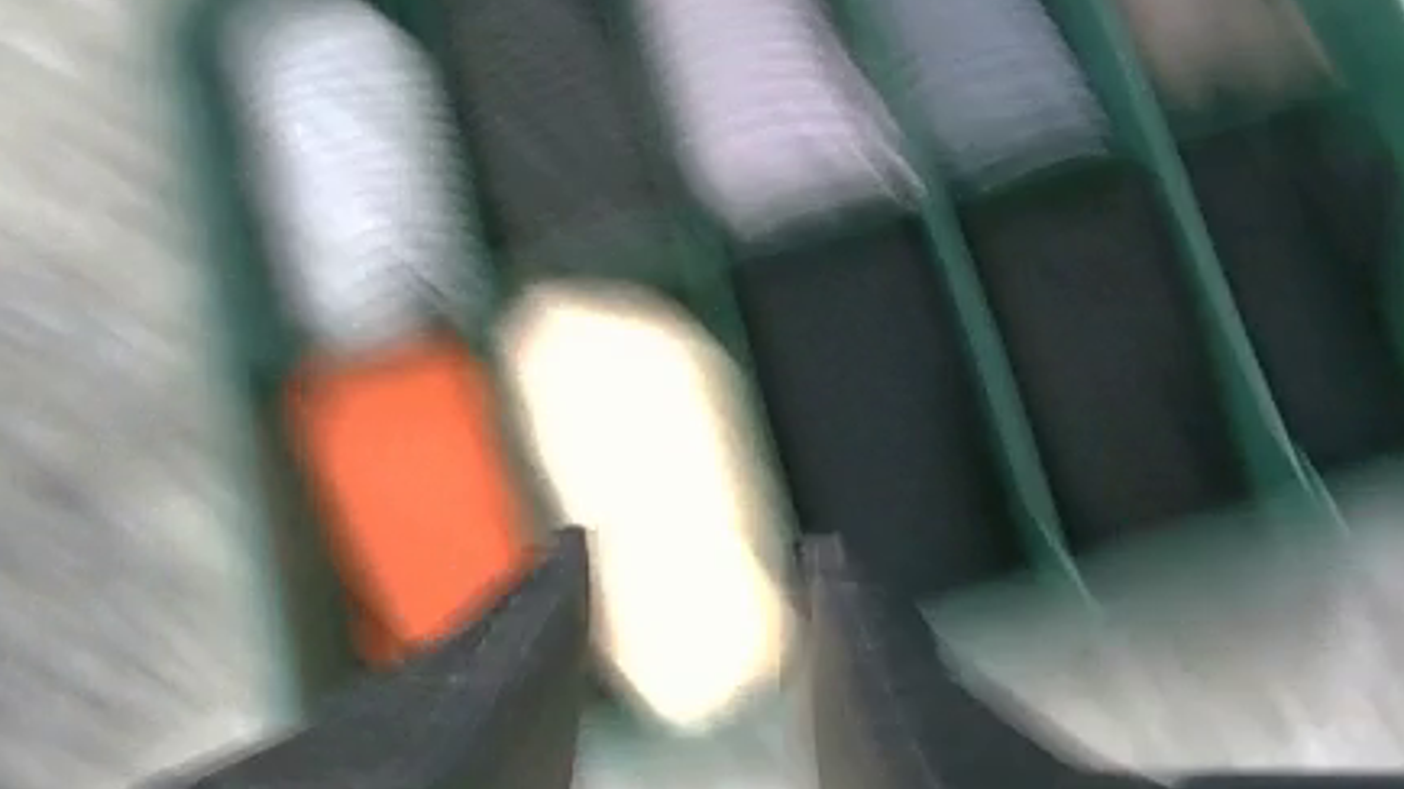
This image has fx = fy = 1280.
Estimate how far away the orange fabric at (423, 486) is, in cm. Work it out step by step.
Real size ≈ 4.7 cm
Edges: (325, 519), (507, 460)
Apparent size = √((507 − 325)² + (519 − 460)²) = 191 px
Distance = focal length × real size / apparent size = 1280 × 4.7 / 191 = 31.5 cm
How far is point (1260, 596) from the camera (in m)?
0.356
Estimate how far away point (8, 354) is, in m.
0.407
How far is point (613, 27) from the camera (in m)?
0.352
